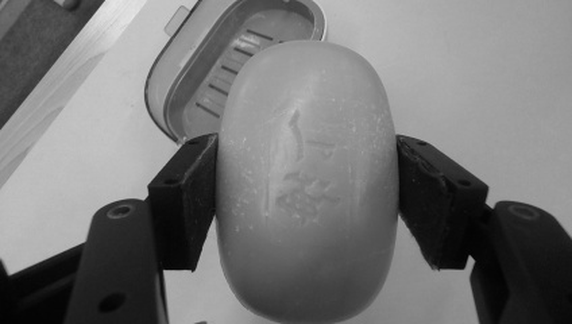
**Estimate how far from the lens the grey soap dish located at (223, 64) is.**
0.208 meters

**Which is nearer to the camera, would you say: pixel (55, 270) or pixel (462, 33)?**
pixel (55, 270)

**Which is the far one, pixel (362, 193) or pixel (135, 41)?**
pixel (135, 41)

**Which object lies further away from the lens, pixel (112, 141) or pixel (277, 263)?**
pixel (112, 141)

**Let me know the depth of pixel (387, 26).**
0.227 meters

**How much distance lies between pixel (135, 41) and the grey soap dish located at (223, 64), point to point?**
0.108 meters

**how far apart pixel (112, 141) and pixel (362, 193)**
0.233 meters

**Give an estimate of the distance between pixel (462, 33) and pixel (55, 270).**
0.269 meters

